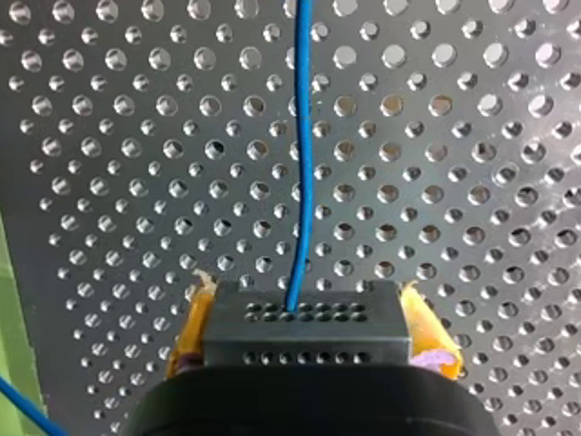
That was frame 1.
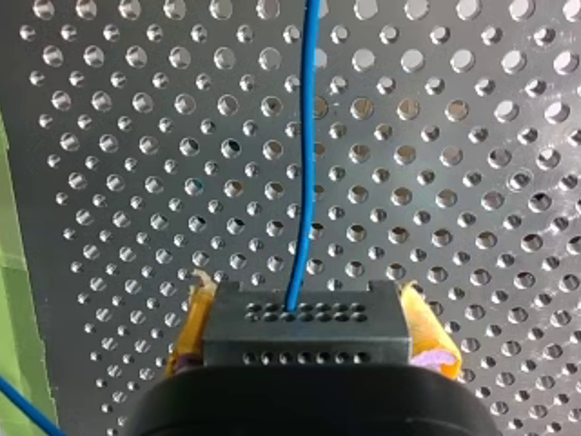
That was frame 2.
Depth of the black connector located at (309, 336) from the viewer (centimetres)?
10.0 centimeters
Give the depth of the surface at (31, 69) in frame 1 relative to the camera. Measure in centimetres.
25.2 centimeters
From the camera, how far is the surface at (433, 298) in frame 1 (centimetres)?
27.2 centimeters
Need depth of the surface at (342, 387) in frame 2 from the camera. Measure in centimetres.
7.9 centimeters
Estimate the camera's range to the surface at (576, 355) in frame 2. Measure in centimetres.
27.4 centimeters
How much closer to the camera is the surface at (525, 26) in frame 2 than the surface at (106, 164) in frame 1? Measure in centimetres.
5.0 centimeters
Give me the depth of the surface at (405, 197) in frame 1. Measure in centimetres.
25.2 centimeters
